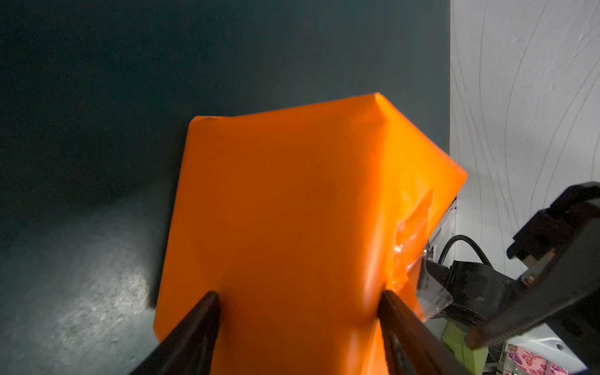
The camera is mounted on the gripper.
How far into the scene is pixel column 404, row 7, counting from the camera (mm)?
313 mm
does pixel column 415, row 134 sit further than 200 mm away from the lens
no
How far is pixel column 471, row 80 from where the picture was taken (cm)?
48 cm
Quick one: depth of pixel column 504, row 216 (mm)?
532 mm
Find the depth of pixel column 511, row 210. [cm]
52 cm
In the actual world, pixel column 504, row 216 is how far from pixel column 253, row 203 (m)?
0.67 m
